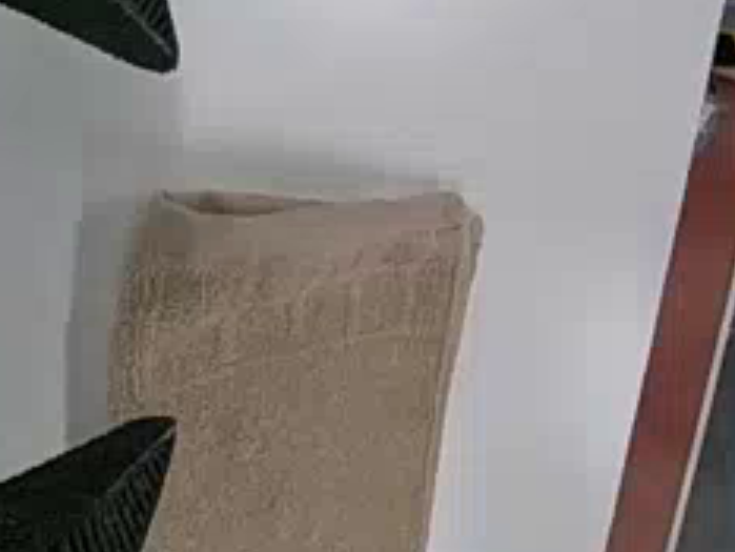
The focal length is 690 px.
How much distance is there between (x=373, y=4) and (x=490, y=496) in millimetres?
297

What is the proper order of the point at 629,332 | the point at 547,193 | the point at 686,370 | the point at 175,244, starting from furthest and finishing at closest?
the point at 686,370, the point at 629,332, the point at 547,193, the point at 175,244

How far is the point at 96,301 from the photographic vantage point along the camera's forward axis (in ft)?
0.78

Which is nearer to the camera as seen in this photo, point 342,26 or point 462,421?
point 342,26

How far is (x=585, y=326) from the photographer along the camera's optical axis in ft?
1.43

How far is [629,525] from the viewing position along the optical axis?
2841mm

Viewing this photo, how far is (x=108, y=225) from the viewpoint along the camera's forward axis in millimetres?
234

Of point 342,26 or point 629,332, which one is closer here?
point 342,26

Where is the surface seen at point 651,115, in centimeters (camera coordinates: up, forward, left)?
(10.3, 41.5, -18.1)

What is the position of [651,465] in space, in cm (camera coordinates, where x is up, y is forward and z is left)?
(-80.8, 281.9, -120.9)

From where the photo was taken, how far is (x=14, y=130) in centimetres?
20.9

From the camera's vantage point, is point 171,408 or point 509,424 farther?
point 509,424

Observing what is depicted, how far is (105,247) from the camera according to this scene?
23.5cm

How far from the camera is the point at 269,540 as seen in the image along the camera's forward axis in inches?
12.19

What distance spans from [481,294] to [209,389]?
0.16 metres

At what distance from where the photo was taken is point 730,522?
143.30 inches

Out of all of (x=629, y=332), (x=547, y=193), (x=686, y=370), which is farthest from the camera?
(x=686, y=370)

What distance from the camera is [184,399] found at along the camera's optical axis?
260 millimetres

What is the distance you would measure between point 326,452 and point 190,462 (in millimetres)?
68

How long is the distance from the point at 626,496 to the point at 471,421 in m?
2.71

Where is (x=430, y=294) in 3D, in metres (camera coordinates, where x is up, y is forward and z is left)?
(-0.009, 0.322, -0.030)

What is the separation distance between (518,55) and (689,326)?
2679 mm

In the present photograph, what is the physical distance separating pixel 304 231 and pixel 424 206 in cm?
6.6
